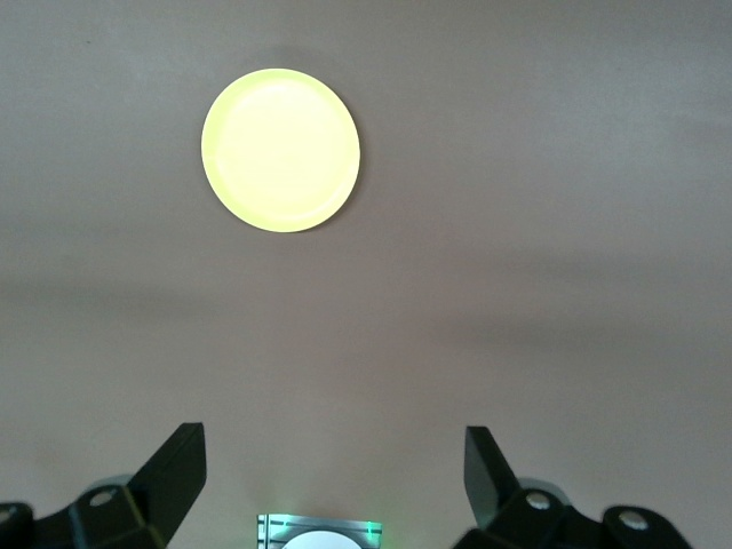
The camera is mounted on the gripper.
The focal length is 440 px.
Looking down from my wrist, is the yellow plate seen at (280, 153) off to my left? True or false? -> True.
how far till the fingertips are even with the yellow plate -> 38.6 centimeters.
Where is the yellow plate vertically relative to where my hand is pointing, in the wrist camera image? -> Up 16.2 centimeters.
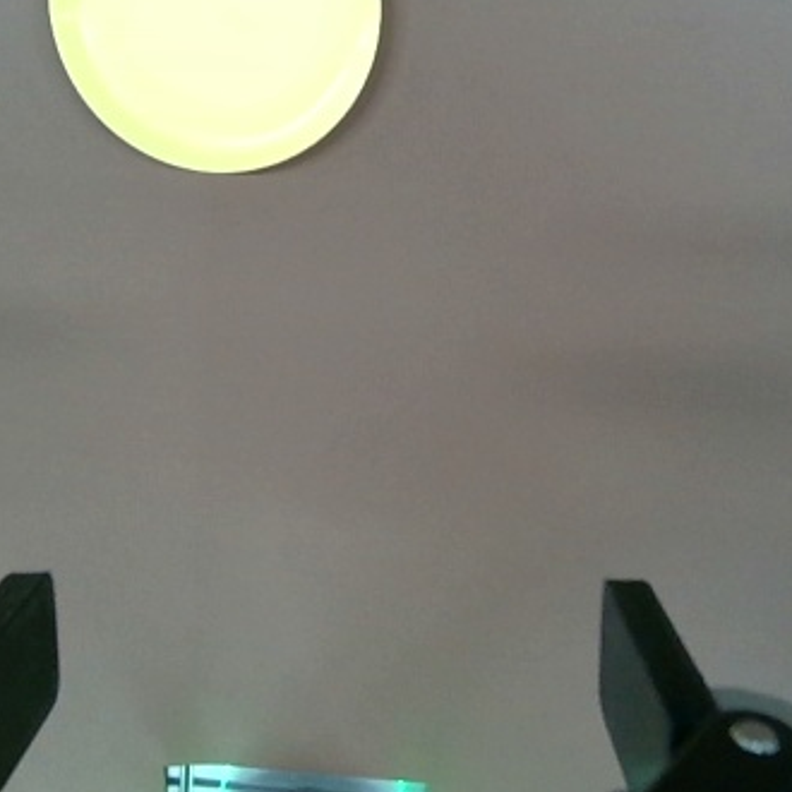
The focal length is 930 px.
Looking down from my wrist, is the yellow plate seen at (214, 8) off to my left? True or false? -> True.
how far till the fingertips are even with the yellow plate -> 38.6 centimeters.
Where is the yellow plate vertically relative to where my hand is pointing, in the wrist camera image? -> Up 16.2 centimeters.
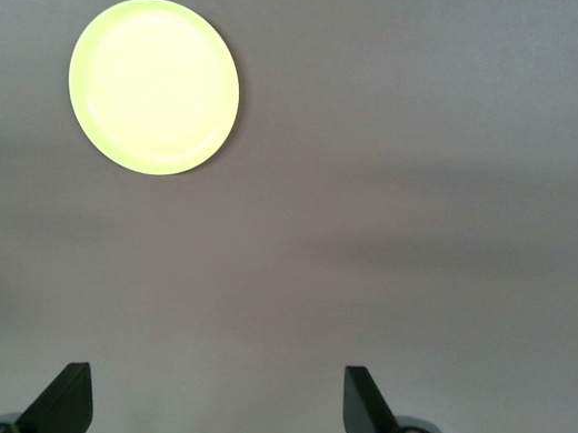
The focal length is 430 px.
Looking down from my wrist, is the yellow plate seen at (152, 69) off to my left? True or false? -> True.
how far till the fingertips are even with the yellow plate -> 33.2 centimeters.
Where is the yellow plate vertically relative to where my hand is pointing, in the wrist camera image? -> Up 18.9 centimeters.
